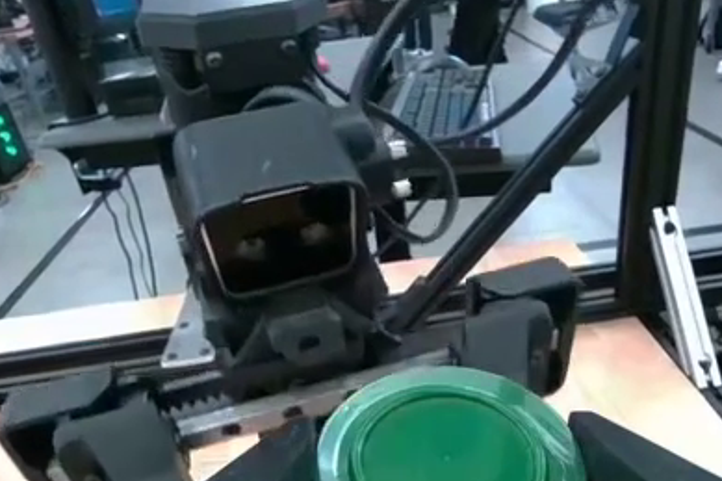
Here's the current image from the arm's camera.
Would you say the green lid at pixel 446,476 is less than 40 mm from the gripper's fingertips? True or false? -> true
